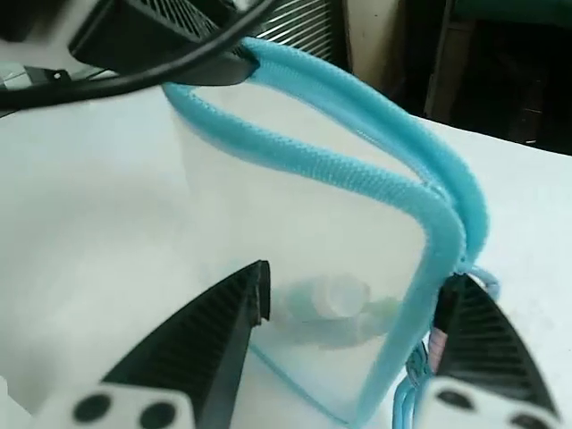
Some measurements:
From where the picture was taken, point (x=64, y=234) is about 15 in away.
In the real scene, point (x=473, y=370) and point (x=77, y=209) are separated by 17 in, point to point.
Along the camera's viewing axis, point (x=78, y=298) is 13 in out.
